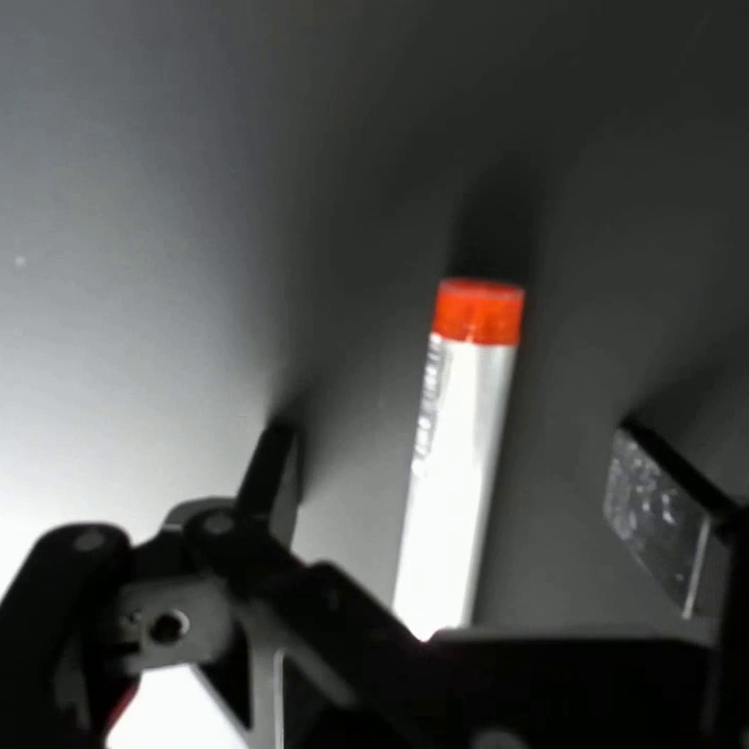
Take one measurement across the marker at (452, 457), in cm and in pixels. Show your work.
Physical size: about 1.6 cm
Edges: (413, 451), (495, 465)
Apparent size = sqrt((495 - 413)^2 + (465 - 451)^2) = 83 px
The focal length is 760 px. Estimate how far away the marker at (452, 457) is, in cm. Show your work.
Depth = focal length * physical size / apparent size = 760 * 1.6 / 83 = 14.7 cm
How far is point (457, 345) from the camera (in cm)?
14.3
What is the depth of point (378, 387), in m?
0.158
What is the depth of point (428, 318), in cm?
15.4
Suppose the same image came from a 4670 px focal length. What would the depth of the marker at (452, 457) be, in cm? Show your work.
Depth = focal length * physical size / apparent size = 4670 * 1.6 / 83 = 90.0 cm
